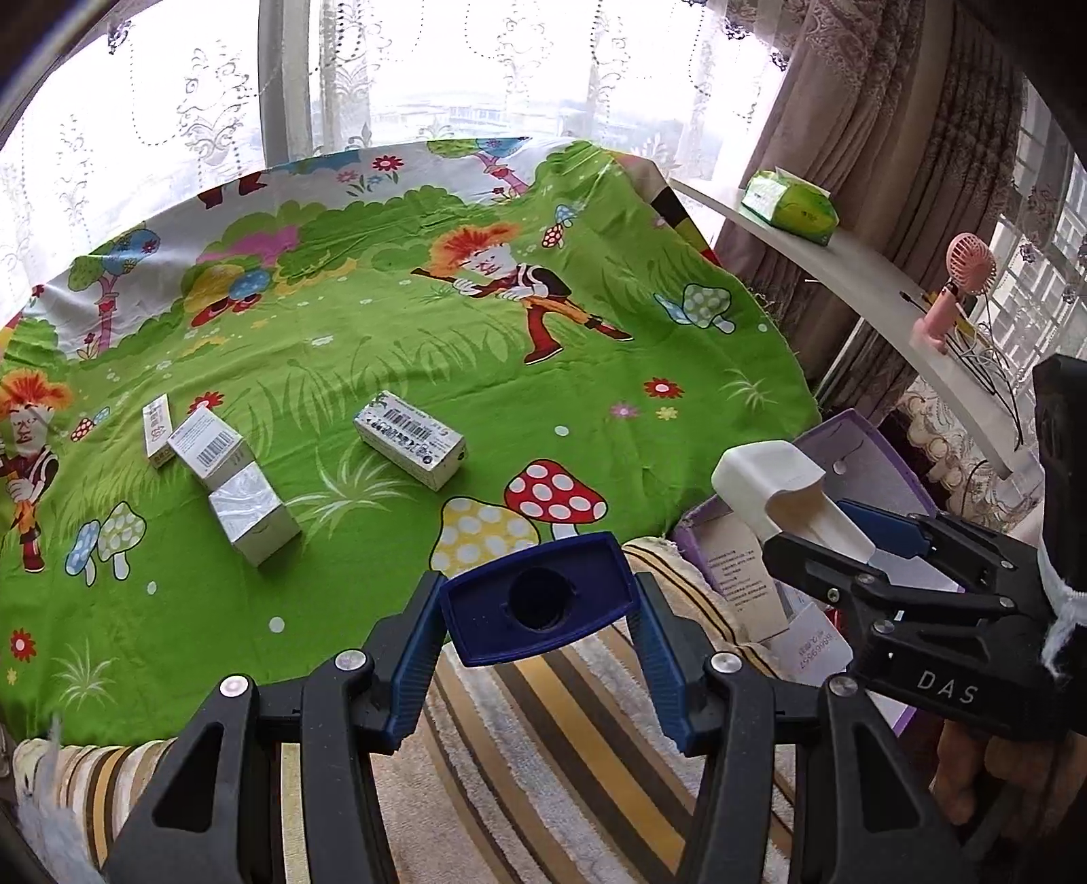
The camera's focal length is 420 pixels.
[INFO] the long white barcode box located at (x=409, y=438) breadth: 3.7 centimeters
[INFO] dist the white plastic scoop-shaped holder located at (x=771, y=485) to the purple-edged cardboard box located at (x=856, y=455): 34.8 centimeters
[INFO] Distance (the silver foil-wrapped cube box located at (x=253, y=518), the green cartoon-print cloth located at (x=407, y=339)): 21.4 centimeters
[INFO] distance the long white barcode box located at (x=409, y=438) to the white barcode carton located at (x=204, y=451): 14.1 centimeters
[INFO] estimated depth of the white plastic scoop-shaped holder located at (x=771, y=485): 15.3 centimeters
